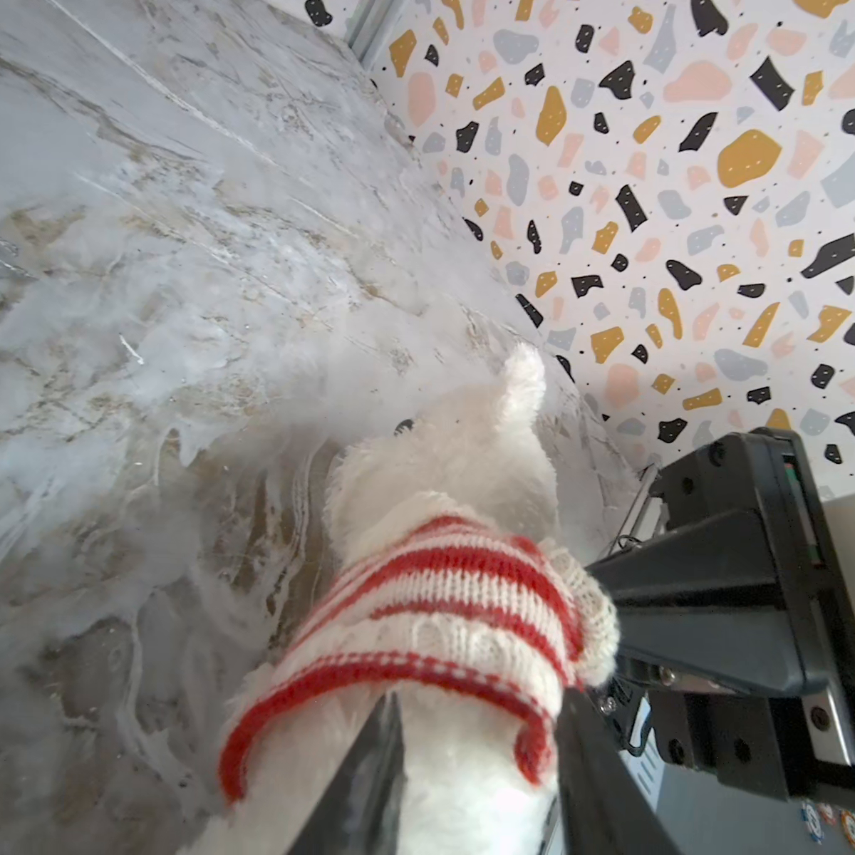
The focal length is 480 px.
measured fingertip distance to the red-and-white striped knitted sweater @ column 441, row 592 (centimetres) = 3
